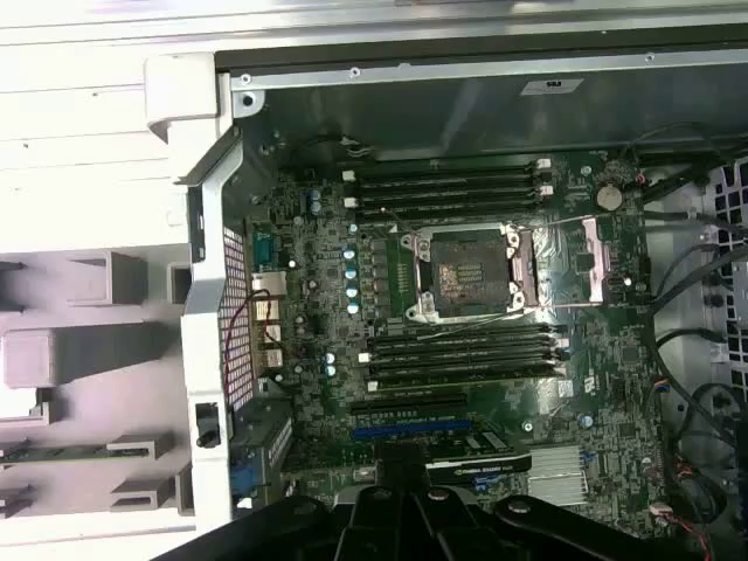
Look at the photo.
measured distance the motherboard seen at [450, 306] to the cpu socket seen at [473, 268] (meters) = 0.04
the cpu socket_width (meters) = 0.09
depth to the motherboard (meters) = 0.36
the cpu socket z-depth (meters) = 0.36
